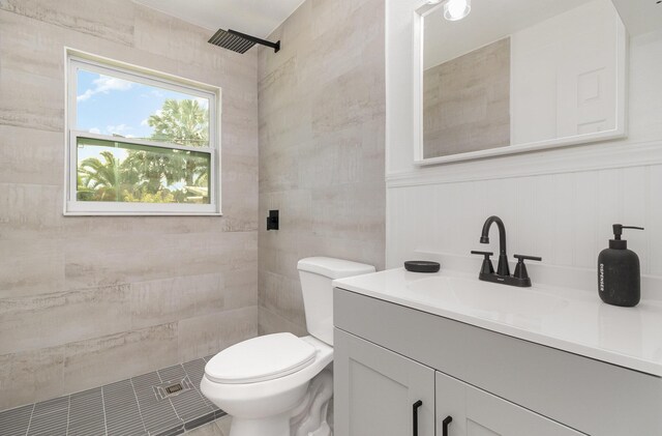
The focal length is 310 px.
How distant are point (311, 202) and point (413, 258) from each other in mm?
795

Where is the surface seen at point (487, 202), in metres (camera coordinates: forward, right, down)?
(1.13, 0.57, -0.06)

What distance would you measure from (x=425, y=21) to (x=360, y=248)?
3.49ft

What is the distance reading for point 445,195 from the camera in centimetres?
126

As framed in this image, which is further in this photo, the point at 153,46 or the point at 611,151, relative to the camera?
the point at 153,46

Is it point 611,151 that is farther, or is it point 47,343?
point 47,343

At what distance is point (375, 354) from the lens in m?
0.93

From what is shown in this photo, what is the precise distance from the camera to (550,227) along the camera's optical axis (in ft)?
3.23

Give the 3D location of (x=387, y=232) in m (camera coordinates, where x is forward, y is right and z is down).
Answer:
(1.48, 0.27, 0.07)

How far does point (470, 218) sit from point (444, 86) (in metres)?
0.55

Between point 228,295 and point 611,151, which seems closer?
point 611,151

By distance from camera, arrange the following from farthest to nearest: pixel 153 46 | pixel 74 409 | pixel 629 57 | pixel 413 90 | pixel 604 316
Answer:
pixel 153 46 > pixel 74 409 > pixel 413 90 > pixel 629 57 > pixel 604 316

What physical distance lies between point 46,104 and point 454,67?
2.19 meters

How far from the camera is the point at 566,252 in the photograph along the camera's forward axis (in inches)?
37.7

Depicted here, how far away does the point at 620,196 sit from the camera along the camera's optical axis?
0.86 m

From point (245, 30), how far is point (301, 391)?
2.43 metres

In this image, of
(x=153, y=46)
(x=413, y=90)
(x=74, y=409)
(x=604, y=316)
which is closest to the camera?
(x=604, y=316)

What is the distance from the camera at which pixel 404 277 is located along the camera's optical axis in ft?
3.83

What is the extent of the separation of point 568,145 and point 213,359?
60.0 inches

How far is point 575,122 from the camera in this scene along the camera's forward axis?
0.93 m

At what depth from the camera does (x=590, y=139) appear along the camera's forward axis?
89 centimetres

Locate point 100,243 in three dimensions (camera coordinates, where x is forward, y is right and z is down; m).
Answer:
(1.94, -1.44, 0.16)

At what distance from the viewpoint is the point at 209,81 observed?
2318 mm
